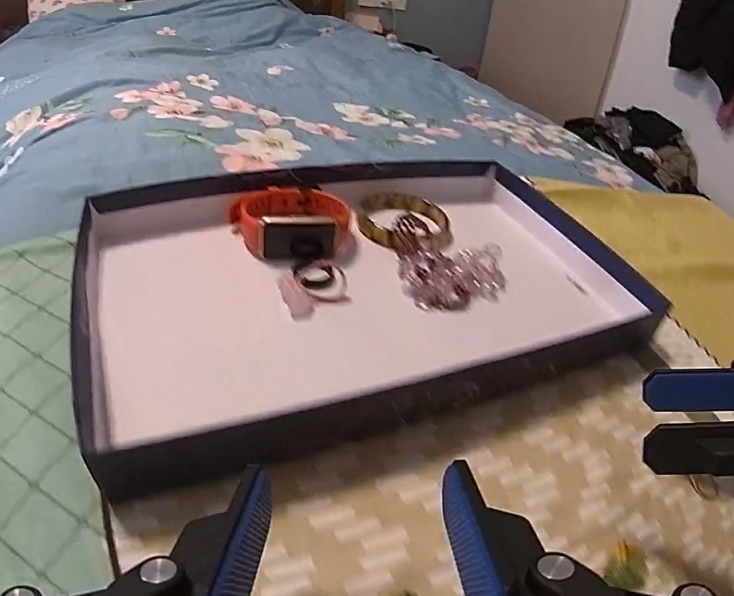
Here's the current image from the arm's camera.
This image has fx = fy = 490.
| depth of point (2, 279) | 0.23 meters |
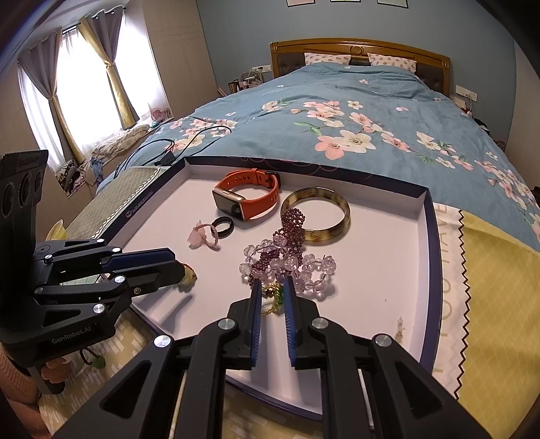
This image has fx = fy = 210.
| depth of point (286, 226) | 0.17 meters |
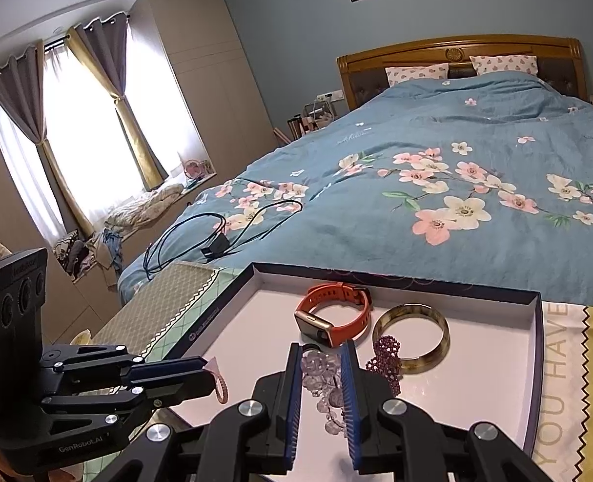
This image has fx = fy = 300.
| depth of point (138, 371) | 0.16 meters |
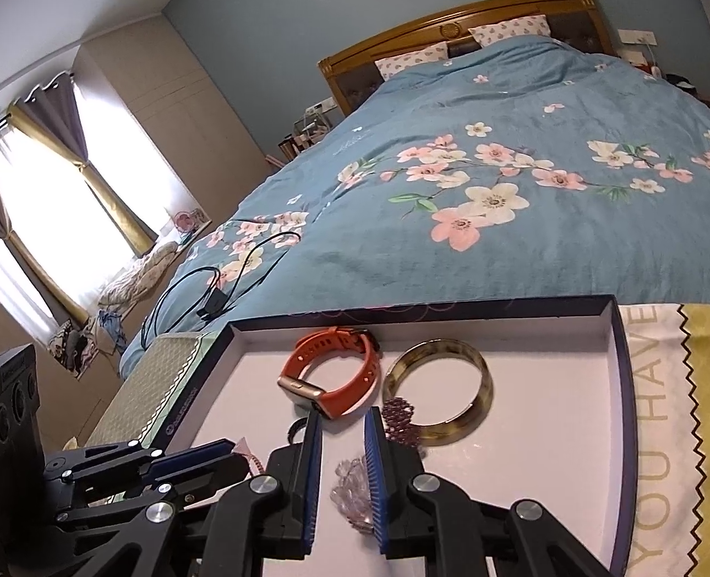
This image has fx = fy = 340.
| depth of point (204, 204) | 2.29 meters |
